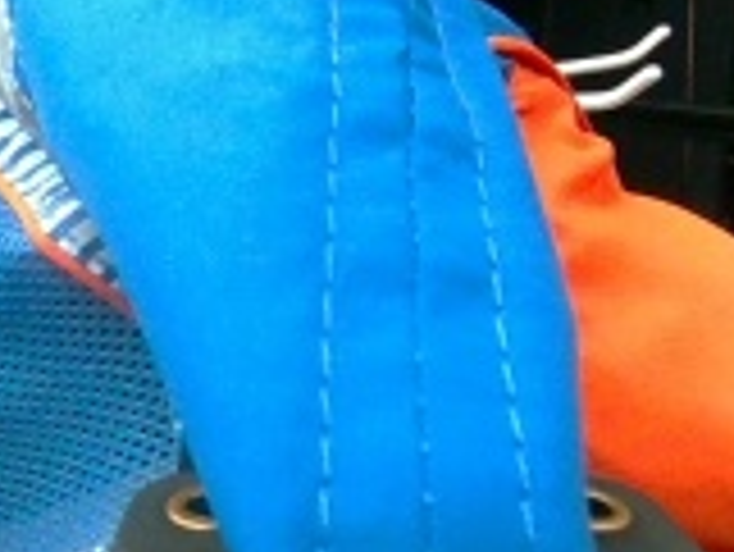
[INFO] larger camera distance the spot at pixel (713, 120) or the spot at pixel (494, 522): the spot at pixel (713, 120)
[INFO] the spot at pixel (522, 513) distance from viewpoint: 6.9 cm
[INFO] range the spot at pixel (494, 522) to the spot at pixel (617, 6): 186.0 cm
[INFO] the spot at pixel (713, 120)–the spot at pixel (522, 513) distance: 127.3 cm
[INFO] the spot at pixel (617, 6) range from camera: 181.4 cm
